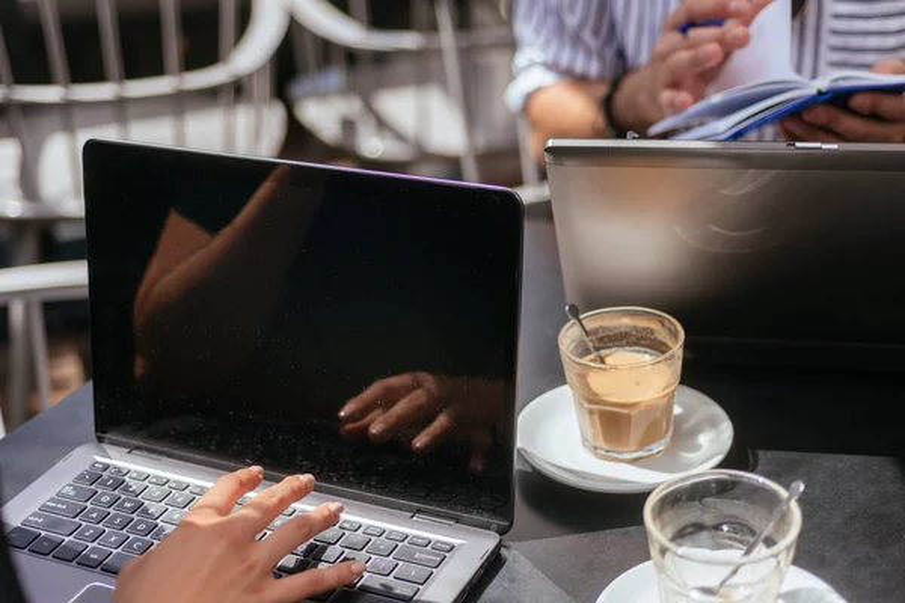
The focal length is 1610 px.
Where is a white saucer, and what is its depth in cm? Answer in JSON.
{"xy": [608, 477], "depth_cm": 101.5}
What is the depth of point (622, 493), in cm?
101.2
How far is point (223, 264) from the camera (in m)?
1.029
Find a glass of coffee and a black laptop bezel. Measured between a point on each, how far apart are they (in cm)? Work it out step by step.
Glass of coffee: pixel (623, 380), depth ≈ 103.9 cm
Black laptop bezel: pixel (204, 459), depth ≈ 105.0 cm
Gap in the image plane ≈ 27.7 cm
Depth gap = 105.0 - 103.9 = 1.1 cm
Total distance = √(gap in the image plane² + depth gap²) = √(27.7² + 1.1²) = 27.7 cm
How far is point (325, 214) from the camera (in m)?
0.993
